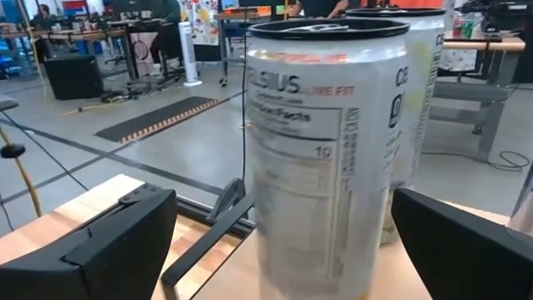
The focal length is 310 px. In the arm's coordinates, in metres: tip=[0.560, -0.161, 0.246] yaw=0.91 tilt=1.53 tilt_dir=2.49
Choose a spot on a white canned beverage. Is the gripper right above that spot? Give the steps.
White canned beverage: at (328, 69)
Spot straight below the gripper: (288, 199)
Offset right in the picture ≈ 0.014 m
Offset up in the picture ≈ -0.002 m
Picture right, in the arm's axes = (cos(yaw), sin(yaw)) = (cos(0.91), sin(0.91)) = (0.614, 0.790)
Picture up, in the arm's axes = (-sin(yaw), cos(yaw)) = (-0.790, 0.614)
Move = offset right × picture right + offset up × picture up = 0.014 × (0.614, 0.790) + (-0.002) × (-0.790, 0.614) = (0.010, 0.010) m
New position = tip + move = (0.560, -0.161) + (0.010, 0.010) = (0.570, -0.151) m
Length of the move = √(0.010² + 0.010²) = 0.014 m
Lined up (within 0.02 m)? 0.014 < 0.02, so yes
